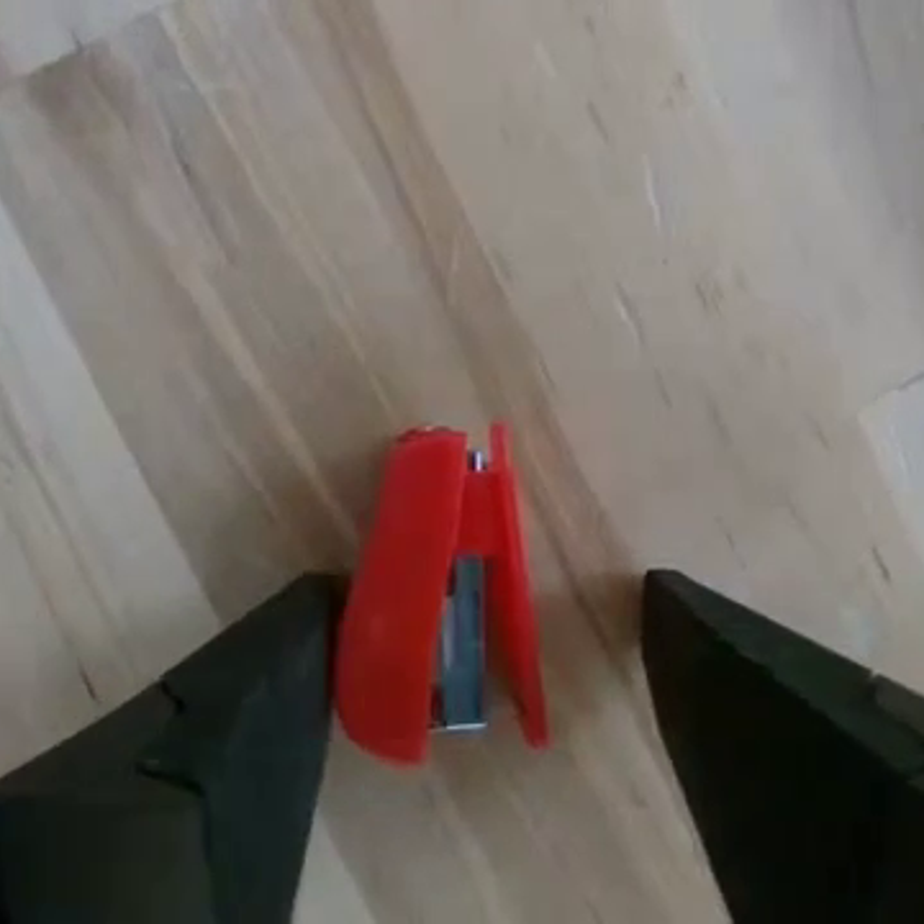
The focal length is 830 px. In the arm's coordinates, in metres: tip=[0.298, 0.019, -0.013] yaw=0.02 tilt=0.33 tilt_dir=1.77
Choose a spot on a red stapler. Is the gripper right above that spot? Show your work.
Red stapler: at (442, 581)
Where the gripper would land: (502, 604)
Offset right in the image: about -0.007 m
Offset up in the image: about 0.006 m
Image right, in the arm's axes = (cos(yaw), sin(yaw)) = (cos(0.02), sin(0.02)) = (1.000, 0.020)
Image up, in the arm's axes = (-sin(yaw), cos(yaw)) = (-0.020, 1.000)
Move = offset right * image right + offset up * image up = -0.007 * (1.000, 0.020) + 0.006 * (-0.020, 1.000) = (-0.007, 0.006) m
New position = tip + move = (0.298, 0.019) + (-0.007, 0.006) = (0.291, 0.025) m
Distance to move = sqrt((-0.007)^2 + 0.006^2) = 0.009 m
Lined up (within 0.02 m)? 0.009 < 0.02, so yes
